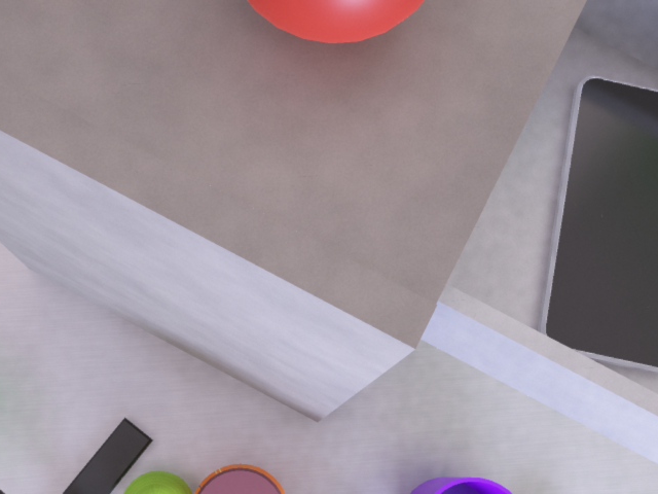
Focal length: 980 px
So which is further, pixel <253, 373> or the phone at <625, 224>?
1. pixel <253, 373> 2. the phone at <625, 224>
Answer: 1
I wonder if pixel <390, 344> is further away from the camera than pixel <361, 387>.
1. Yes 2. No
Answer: 2
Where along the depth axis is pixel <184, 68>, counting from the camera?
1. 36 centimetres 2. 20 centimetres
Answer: 1
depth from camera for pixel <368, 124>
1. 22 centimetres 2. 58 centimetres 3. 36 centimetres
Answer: 3
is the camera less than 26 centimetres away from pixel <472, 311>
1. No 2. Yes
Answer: 1
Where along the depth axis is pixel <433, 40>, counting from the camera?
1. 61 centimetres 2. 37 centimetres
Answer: 2
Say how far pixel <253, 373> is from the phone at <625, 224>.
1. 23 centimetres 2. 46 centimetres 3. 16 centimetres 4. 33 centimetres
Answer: 4
